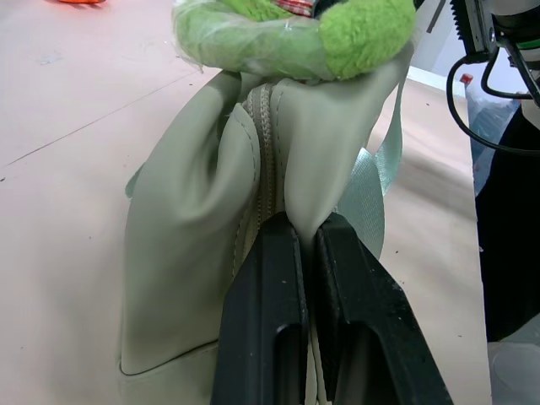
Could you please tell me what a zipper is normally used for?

Opening and closing things

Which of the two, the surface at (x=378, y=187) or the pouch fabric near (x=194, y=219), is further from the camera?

the surface at (x=378, y=187)

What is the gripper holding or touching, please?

The grey-green material of a bag

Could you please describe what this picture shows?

A black gripper is at a grey-green zippered bag on a pale table, with a fuzzy bright green item partly wrapped in clear plastic at the top of the bag.

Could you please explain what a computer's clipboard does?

It temporarily stores copied or cut content so that it can be pasted elsewhere.

